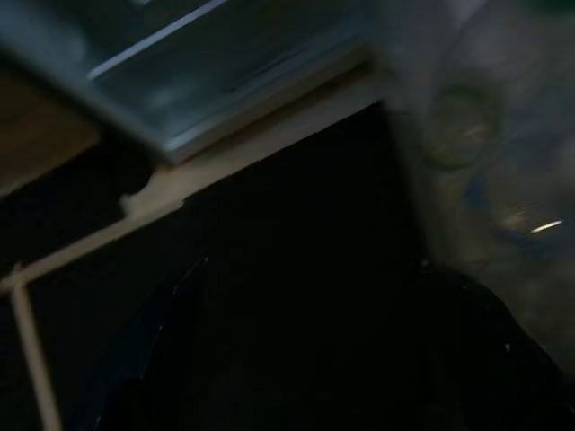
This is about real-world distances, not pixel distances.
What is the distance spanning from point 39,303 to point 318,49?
68.7 centimetres

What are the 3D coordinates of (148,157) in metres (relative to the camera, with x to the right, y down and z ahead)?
(-0.266, -0.107, 0.683)

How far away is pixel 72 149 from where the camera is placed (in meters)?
0.71

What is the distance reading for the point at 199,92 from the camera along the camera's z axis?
56.4cm

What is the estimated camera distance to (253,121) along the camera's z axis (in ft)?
2.20

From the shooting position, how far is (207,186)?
666 mm

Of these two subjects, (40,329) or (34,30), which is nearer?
(34,30)

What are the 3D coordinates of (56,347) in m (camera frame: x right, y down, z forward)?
(-0.436, 0.245, 0.675)

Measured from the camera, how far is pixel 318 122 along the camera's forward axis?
659mm

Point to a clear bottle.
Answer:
(476, 171)

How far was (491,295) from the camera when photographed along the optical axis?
3.46 inches

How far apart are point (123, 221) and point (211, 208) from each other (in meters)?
0.17

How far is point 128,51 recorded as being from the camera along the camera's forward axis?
45.7 centimetres

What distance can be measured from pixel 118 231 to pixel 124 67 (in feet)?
1.06

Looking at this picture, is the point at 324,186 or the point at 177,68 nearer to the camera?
the point at 177,68

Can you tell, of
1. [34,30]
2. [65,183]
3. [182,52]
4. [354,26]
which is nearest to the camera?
[34,30]

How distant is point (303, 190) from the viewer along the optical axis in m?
0.64

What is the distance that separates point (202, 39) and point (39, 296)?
569 mm
